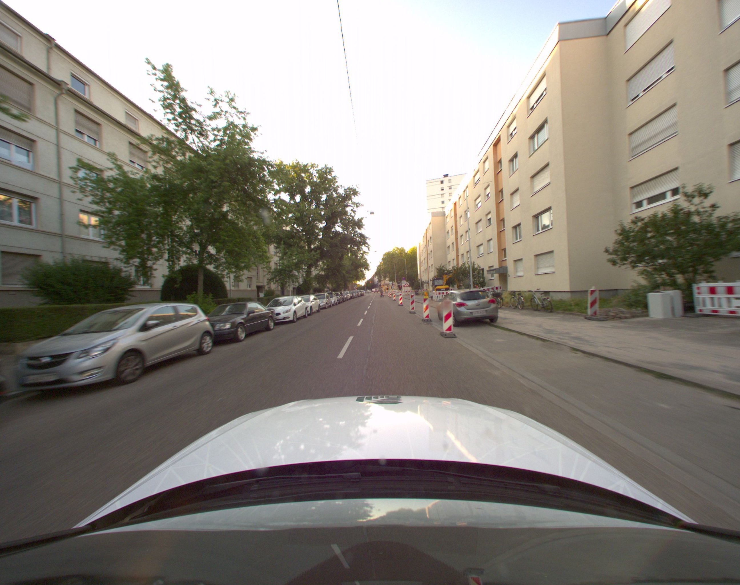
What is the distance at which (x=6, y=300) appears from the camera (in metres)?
13.3

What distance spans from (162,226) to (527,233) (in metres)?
23.0

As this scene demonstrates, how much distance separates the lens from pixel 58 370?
4526mm

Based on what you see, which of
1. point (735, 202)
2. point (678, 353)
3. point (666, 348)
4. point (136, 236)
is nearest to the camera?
point (678, 353)

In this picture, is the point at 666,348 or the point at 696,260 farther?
the point at 696,260

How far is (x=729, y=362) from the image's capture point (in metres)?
4.52

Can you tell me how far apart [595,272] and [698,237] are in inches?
214

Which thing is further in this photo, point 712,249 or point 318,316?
point 318,316

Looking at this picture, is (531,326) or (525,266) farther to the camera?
(525,266)

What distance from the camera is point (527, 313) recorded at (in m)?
13.2

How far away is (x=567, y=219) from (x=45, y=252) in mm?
28863

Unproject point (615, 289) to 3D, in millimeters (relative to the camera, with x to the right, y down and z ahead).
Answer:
(13564, -77, 15633)

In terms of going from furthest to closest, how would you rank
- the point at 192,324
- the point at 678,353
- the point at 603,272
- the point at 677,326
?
the point at 603,272, the point at 677,326, the point at 192,324, the point at 678,353

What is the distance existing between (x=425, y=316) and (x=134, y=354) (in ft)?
37.5

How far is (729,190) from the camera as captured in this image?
1027 centimetres

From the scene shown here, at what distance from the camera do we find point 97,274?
12761 millimetres

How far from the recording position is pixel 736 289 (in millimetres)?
8209

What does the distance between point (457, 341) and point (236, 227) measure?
12432 mm

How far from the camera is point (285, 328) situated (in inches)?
483

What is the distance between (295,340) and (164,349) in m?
3.37

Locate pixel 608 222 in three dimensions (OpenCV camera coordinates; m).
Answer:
(13.13, -3.82, 15.60)

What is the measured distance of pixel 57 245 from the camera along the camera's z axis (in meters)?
15.5

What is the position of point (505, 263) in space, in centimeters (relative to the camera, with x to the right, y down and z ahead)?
(1218, -249, 2588)
